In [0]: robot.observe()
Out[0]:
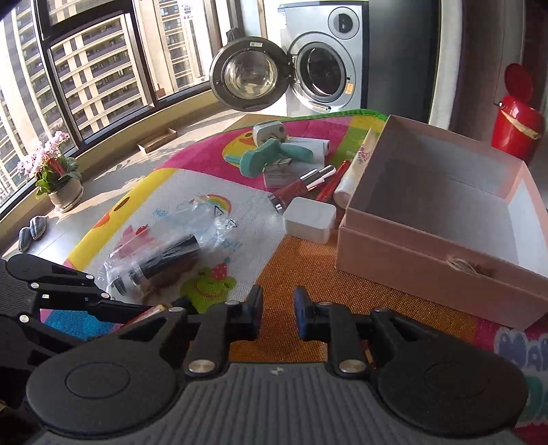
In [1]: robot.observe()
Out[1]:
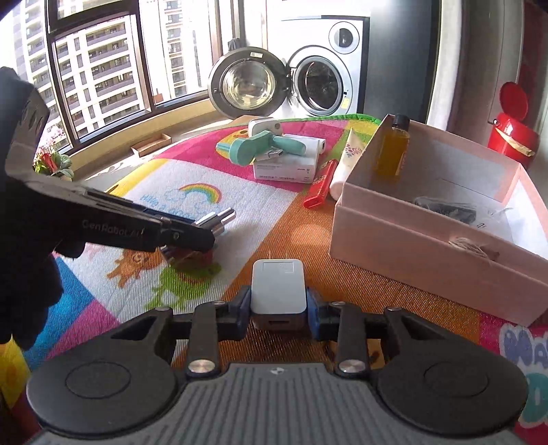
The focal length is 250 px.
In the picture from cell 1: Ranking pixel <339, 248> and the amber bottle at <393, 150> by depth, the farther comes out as the amber bottle at <393, 150>.
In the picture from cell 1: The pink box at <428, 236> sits 14 centimeters from the camera.
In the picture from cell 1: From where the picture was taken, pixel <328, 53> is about 112 centimeters away.
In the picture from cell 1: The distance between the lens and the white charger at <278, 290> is 13 centimeters.
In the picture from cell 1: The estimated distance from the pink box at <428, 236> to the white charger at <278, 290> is 10 centimeters.
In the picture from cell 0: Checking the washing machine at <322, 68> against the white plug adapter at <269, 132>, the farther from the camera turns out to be the washing machine.
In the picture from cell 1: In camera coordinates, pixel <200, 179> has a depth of 28 centimeters.
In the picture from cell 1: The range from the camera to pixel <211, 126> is 197 centimeters.
